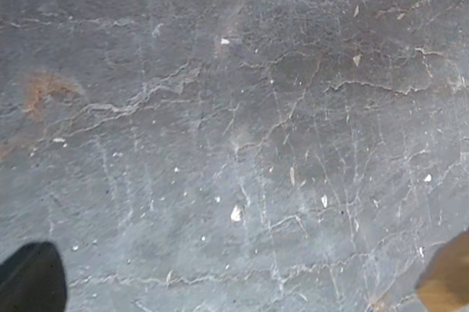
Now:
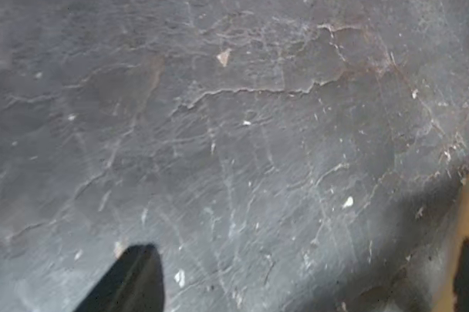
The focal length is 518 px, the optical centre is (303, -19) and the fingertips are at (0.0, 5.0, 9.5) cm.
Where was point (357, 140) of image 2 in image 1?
[436, 135]
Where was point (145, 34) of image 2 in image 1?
[313, 35]
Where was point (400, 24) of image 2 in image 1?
out of view
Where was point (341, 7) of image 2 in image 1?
[431, 37]
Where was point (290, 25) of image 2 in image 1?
[398, 44]
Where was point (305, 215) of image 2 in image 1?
[400, 179]
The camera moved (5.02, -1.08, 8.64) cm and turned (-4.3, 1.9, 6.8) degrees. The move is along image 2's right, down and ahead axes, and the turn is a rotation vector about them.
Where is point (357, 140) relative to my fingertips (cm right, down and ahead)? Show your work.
Match in image 1: (436, 135)
Lens distortion: small
Without the rotation = (436, 135) rotated by (4.3, -1.9, -6.8) degrees = (430, 77)
Shift in x = 430 - 357 = 73 px
Pixels from centre = 430 - 303 = 127 px
Depth = (focal length * move right - pixels from centre * move ahead) / shift = (518 * 5.02 - 127 * 8.64) / 73 = (2600.36 - 1097.28) / 73 = 1503.08 / 73 = 20.6 cm
Right of the camera: about 2.2 cm
Down from the camera: about 5.9 cm
From the fingertips = (right, down, depth) - fingertips = (2.2, 5.9, 20.6) - (0.0, 5.0, 9.5) = (2.2, 0.9, 11.1) cm
Between the fingers? no
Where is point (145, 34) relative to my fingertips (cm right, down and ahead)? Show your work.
Match in image 1: (313, 35)
Lens distortion: small
Without the rotation = (313, 35) rotated by (4.3, -1.9, -6.8) degrees = (300, -5)
Shift in x = 300 - 145 = 155 px
Pixels from centre = 300 - 303 = -3 px
Depth = (focal length * move right - pixels from centre * move ahead) / shift = (518 * 5.02 - (-3) * 8.64) / 155 = (2600.36 - (-25.92)) / 155 = 2626.28 / 155 = 16.9 cm
Right of the camera = (x - centre x) * depth / focal length = (145 - 303) * 16.9 / 518 = -5.2 cm
Down from the camera = (y - centre y) * depth / focal length = (34 - (-19)) * 16.9 / 518 = 1.7 cm
From the fingertips = (right, down, depth) - fingertips = (-5.2, 1.7, 16.9) - (0.0, 5.0, 9.5) = (-5.2, -3.3, 7.4) cm
Between the fingers? no
